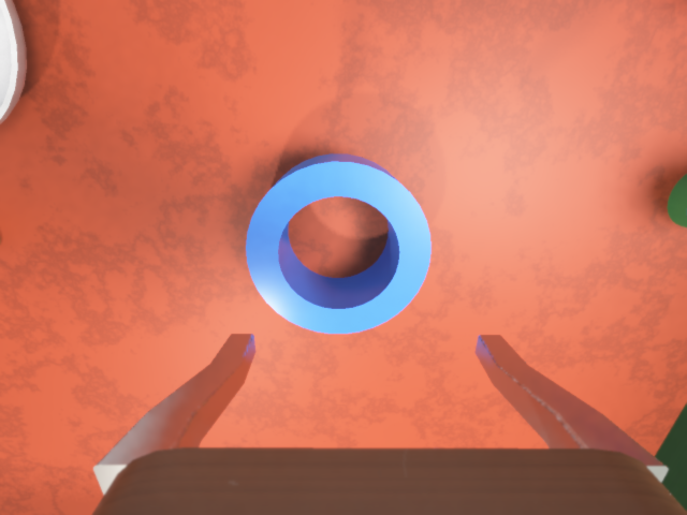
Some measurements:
Along the viewing direction, how far away is the surface at (198, 343) in inches? Answer: It's 11.4 inches away.
What's the depth to the surface at (678, 207) in inches? Answer: About 9.6 inches.
How far is the surface at (165, 55) from me, looking through this camera in inches? Answer: It's roughly 8.2 inches from the lens.
i need the depth for the surface at (351, 357)
Measure in inches. Answer: It's roughly 11.8 inches from the lens.
between the surface at (130, 378) and the surface at (419, 2) which is further from camera Answer: The surface at (130, 378), by depth.
